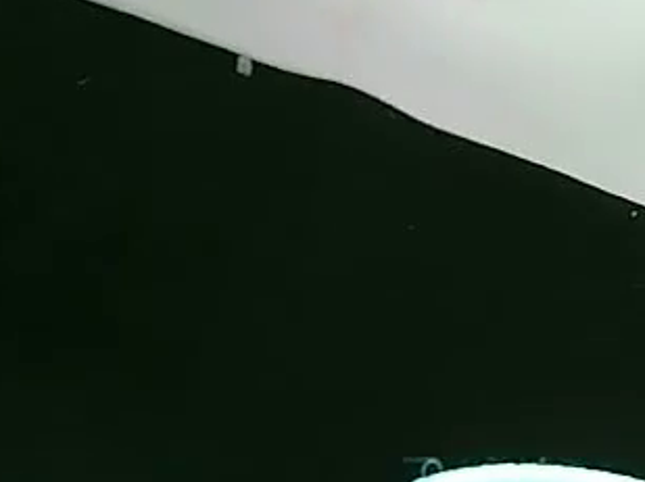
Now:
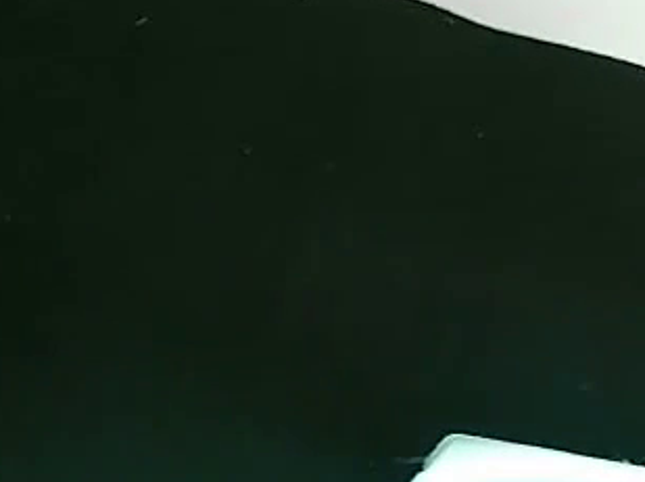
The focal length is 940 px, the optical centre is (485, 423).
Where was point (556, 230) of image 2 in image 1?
[481, 320]
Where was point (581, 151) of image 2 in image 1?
[510, 249]
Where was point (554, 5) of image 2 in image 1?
[493, 113]
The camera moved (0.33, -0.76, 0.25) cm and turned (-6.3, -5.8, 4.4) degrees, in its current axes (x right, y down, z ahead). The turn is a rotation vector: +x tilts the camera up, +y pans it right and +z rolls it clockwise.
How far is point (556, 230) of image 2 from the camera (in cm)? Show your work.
Match in image 1: (481, 320)
Lens distortion: small
Without the rotation = (481, 320) rotated by (6.3, 5.8, -4.4) degrees = (565, 210)
Disparity in y = 210 - 230 = -20 px
Pixels from centre = 210 - 423 = -213 px
Depth = (focal length * move down - pixels from centre * move ahead) / disparity = (940 * (-0.76) - (-213) * 0.25) / (-20) = (-714.4 - (-53.25)) / (-20) = -661.15 / (-20) = 33.1 cm
